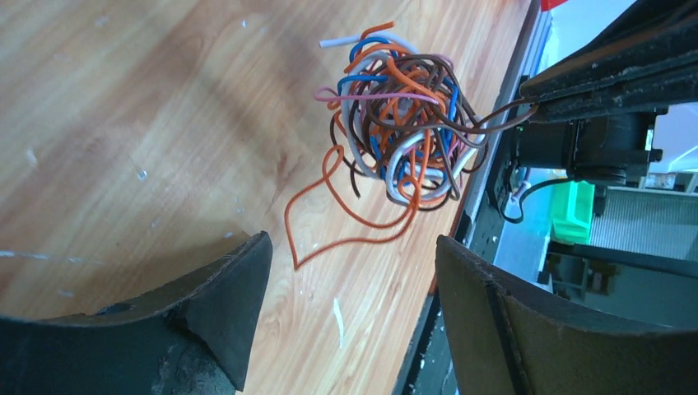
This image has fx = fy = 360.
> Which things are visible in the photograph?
Tangled wires, black gripper fingers, a wooden surface, a green object
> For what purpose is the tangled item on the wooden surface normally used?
Carrying electricity or signals
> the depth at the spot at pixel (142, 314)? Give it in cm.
6.8
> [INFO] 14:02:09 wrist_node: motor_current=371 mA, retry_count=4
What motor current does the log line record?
The log line records a motor current of 371 mA.
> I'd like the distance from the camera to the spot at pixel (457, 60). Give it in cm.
30.8
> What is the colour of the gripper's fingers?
Black
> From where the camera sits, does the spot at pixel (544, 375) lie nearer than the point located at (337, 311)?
Yes
